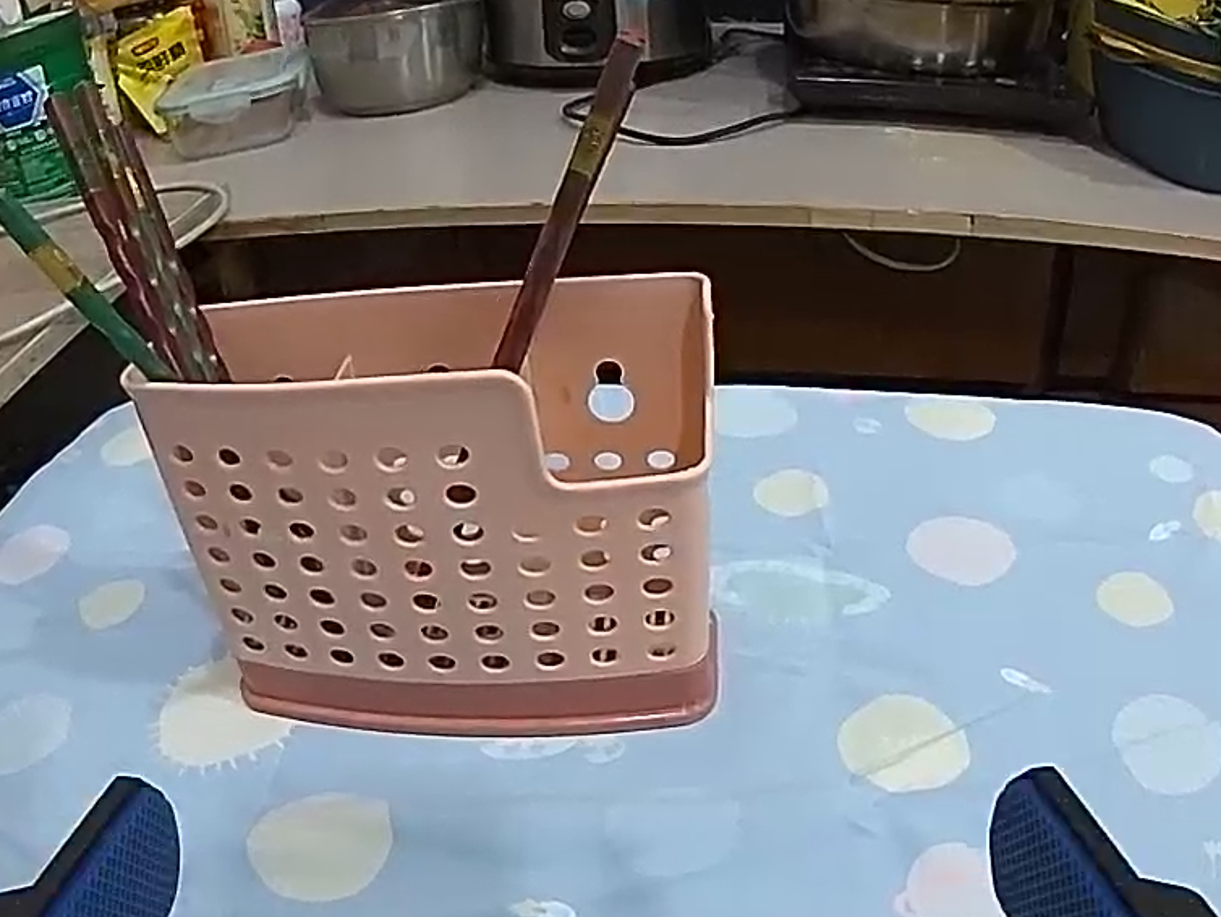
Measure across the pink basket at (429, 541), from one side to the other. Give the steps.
Actual size ≈ 15.9 cm
Opposite edges: (414, 289), (438, 732)
Size in the image = sqrt((438 - 414)^2 + (732 - 289)^2) = 444 px
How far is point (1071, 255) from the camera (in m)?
0.76
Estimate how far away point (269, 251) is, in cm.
89.4
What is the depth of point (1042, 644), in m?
0.36
